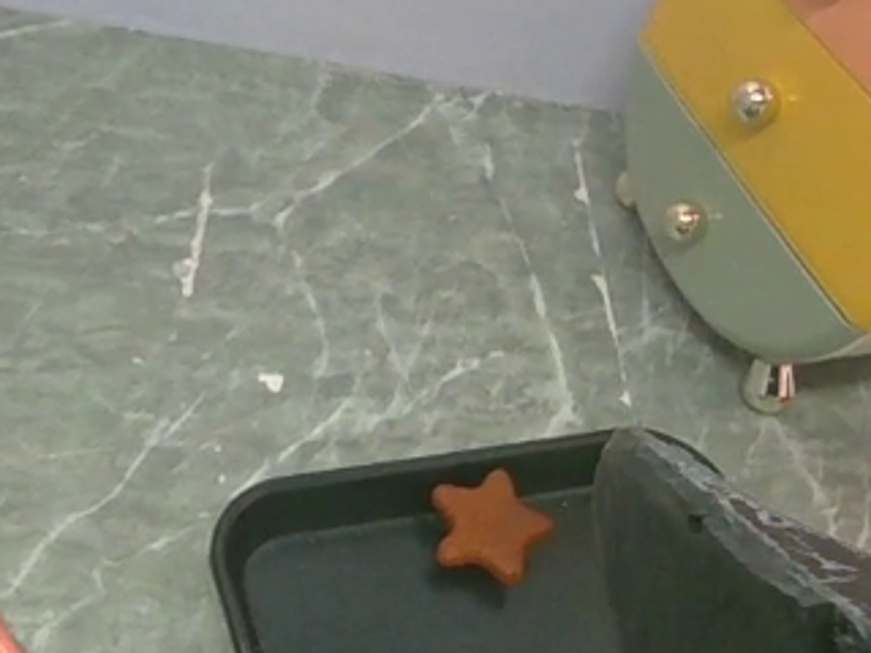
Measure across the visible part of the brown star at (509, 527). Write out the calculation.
Physical span ≈ 4.4 cm
Edges: (447, 527), (551, 527)
Apparent span = 551 − 447 = 104 px
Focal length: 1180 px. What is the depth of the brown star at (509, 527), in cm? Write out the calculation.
Distance = focal length × physical span / apparent span = 1180 × 4.4 / 104 = 49.9 cm
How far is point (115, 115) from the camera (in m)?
0.671
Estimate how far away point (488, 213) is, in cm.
67.3
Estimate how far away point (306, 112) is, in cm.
70.7
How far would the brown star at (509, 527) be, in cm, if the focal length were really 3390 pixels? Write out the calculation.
Distance = focal length × physical span / apparent span = 3390 × 4.4 / 104 = 143.4 cm
